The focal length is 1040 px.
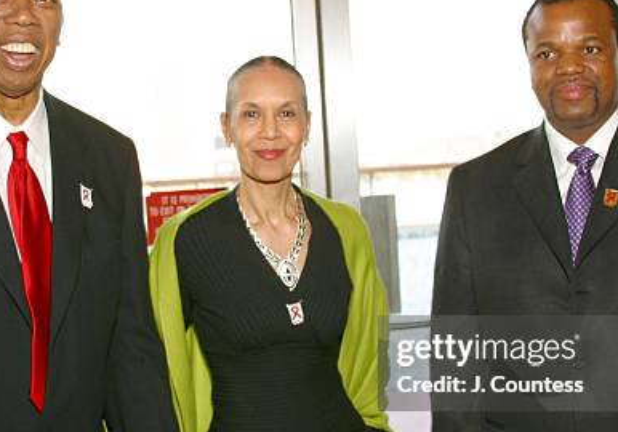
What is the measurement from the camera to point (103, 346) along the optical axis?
6.46 feet

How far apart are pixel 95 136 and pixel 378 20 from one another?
8.12 ft

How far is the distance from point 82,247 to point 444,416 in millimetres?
882

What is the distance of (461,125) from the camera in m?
4.52

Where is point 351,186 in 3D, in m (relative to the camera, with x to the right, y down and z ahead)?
(0.17, -0.12, 4.31)

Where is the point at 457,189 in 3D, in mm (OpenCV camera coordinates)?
(335, -59, 2365)

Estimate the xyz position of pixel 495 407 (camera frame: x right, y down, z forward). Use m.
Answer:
(0.40, 0.42, 2.26)

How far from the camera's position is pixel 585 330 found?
215 centimetres

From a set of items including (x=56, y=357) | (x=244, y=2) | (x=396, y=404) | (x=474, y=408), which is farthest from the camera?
(x=396, y=404)

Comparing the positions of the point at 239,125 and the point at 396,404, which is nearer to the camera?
the point at 239,125

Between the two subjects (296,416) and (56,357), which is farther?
(296,416)

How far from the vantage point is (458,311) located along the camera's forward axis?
2267 millimetres

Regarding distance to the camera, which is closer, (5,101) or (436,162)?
(5,101)

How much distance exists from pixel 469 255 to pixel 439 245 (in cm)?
9

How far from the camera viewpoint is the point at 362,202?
436cm

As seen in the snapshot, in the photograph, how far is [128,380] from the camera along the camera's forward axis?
2049 millimetres

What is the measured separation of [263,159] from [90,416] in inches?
32.1

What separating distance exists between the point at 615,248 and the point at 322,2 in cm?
236

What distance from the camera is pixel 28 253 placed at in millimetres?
1837

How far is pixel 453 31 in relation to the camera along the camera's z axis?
14.7 feet

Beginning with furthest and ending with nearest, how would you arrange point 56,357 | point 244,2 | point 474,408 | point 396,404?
1. point 396,404
2. point 244,2
3. point 474,408
4. point 56,357

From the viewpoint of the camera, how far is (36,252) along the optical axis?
184 centimetres

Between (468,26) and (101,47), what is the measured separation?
5.09ft
